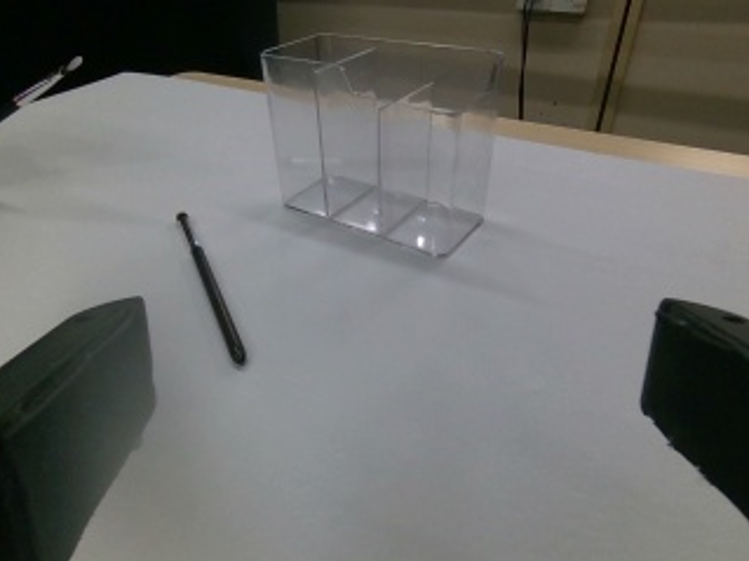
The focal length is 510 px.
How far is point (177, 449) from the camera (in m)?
0.20
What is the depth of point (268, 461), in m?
0.19
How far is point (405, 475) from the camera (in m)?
0.18
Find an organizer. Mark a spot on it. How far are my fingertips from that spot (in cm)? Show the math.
Where the fingertips would meet: pixel (391, 310), depth ≈ 11.2 cm
Organizer: pixel (381, 104), depth ≈ 26.1 cm
Ahead = object depth - fingertip depth = 26.1 - 11.2 = 14.9 cm
Right of the fingertips ≈ 0.7 cm
Down from the fingertips ≈ -9.7 cm
Distance = sqrt(ahead^2 + right^2 + down^2) = sqrt(14.9^2 + 0.7^2 + (-9.7)^2) = 17.8 cm
